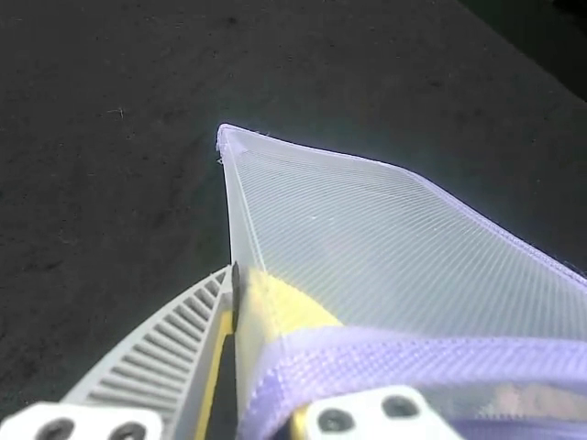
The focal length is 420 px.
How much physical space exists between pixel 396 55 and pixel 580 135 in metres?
0.150

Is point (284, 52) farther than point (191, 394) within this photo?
Yes

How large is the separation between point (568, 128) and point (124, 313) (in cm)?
33.5

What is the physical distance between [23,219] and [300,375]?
226 mm

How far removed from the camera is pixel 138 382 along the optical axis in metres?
0.084

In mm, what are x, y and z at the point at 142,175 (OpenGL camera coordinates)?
(-88, 24, -261)

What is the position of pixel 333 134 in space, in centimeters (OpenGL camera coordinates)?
(3.4, 5.5, -28.7)

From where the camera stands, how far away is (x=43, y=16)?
0.288 metres

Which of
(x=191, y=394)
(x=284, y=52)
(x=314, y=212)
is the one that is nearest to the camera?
(x=191, y=394)

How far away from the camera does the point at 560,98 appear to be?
322 mm

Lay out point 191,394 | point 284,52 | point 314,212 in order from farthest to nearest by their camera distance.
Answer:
point 284,52 → point 314,212 → point 191,394

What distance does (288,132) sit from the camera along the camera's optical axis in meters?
0.283

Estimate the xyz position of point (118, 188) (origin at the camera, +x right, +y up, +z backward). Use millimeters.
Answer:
(-101, 16, -257)

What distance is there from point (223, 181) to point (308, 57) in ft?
0.380

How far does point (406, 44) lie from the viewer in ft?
1.047

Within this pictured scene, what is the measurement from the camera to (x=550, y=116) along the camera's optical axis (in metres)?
0.315

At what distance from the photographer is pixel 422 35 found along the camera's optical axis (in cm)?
32.4

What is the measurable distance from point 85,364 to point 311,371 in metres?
0.187

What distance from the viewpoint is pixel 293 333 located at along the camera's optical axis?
9.6 centimetres

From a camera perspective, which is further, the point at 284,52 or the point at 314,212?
the point at 284,52

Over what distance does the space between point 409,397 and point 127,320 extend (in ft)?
0.638

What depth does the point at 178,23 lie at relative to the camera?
0.300 m
